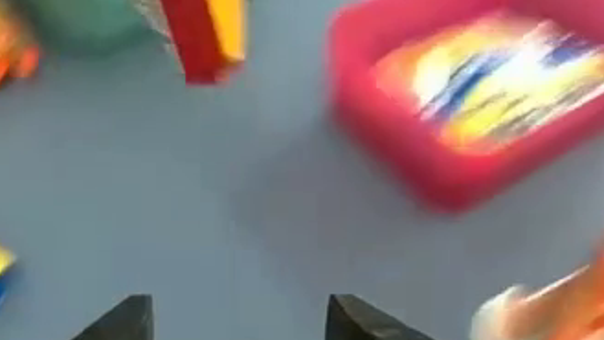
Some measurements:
Of the spot at x=78, y=92 and the spot at x=250, y=337, the lower depth value goes to the spot at x=250, y=337.
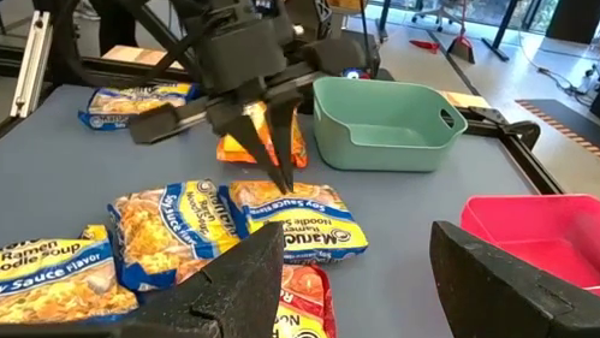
Of the spot at x=81, y=247 and the spot at x=587, y=160, the lower depth value goes to the spot at x=81, y=247.
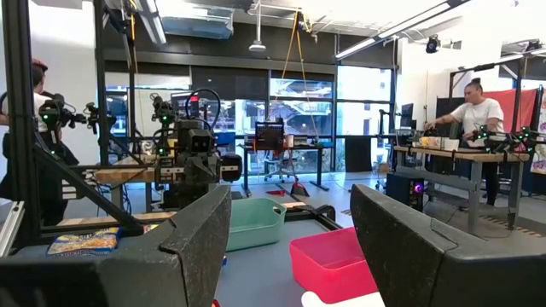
Of the spot at x=40, y=43 and the spot at x=249, y=78, the lower depth value goes to the spot at x=40, y=43.
